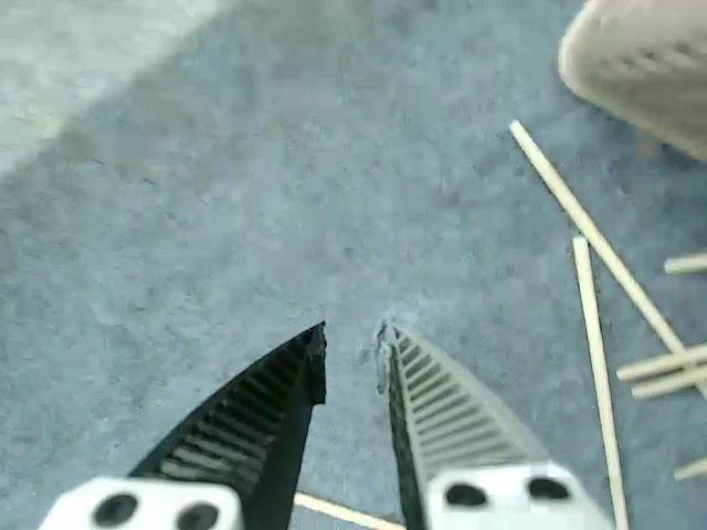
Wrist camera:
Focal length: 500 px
Seen from the camera, the point at <257, 56> lies at a depth of 19 centimeters.
Weighing the point at <419, 436> against the point at <114, 282> for camera distance, the nearer is the point at <419, 436>.
The depth offset of the point at <70, 400> relative to the point at <139, 104> is 4 centimeters.
Looking through the camera, the point at <30, 299> is about 23 centimeters away.
The camera sees the point at <168, 183> at a depth of 21 centimeters.
